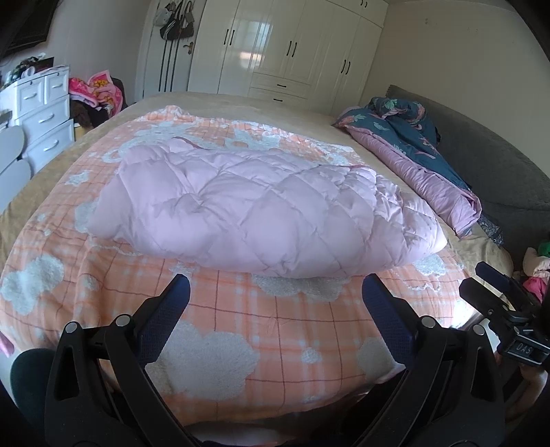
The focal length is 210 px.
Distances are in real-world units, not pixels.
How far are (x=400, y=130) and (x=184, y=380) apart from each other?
1.553 metres

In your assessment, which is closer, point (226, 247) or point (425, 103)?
point (226, 247)

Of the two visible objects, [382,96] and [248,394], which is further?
[382,96]

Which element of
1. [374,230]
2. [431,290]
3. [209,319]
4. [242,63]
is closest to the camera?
[209,319]

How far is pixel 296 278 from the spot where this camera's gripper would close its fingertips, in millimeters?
179

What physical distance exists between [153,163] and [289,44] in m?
2.824

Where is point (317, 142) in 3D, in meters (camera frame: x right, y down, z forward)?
(0.190, -0.340, 0.892)

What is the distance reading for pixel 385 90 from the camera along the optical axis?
2161 mm

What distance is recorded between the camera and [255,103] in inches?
56.06

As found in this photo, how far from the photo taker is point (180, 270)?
0.253 meters

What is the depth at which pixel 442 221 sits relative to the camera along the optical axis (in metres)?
0.636

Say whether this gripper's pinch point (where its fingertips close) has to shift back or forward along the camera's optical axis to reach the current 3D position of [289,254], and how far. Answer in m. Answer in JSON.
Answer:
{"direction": "forward", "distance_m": 0.109}

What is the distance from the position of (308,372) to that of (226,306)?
129 mm

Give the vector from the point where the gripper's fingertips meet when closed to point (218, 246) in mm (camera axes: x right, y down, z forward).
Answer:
(-59, -7, 82)

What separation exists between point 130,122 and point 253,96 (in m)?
2.226

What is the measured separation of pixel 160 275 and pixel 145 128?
615 mm

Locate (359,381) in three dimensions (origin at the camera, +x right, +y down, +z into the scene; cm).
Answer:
(11.1, 21.6, 20.2)

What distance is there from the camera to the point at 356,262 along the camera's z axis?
0.271 metres

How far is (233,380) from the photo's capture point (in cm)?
17.3

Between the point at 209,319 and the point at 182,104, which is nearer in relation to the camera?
the point at 209,319

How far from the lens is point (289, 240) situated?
0.776ft

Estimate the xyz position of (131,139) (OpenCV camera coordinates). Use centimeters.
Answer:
(-44.5, -24.7, 51.5)

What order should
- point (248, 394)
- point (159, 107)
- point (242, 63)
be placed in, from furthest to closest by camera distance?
point (242, 63) > point (159, 107) > point (248, 394)

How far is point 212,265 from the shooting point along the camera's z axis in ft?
0.750

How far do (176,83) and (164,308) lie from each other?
3.474 metres

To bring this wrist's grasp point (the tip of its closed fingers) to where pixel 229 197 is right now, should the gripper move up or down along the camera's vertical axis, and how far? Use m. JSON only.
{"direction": "up", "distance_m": 0.059}

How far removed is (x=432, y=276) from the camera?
0.352 metres
